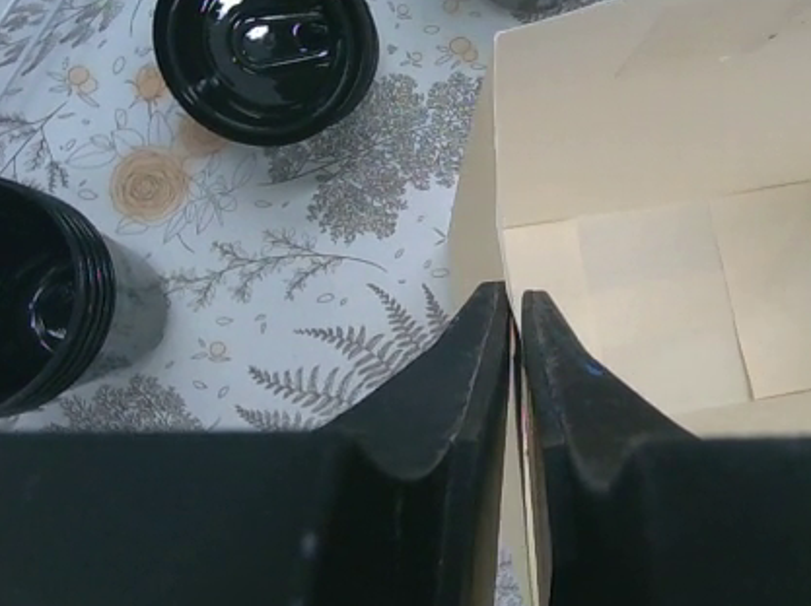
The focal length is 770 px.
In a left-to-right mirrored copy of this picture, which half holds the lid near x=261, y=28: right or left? right
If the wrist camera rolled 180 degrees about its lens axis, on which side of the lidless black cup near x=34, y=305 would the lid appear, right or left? left
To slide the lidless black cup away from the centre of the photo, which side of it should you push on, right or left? right
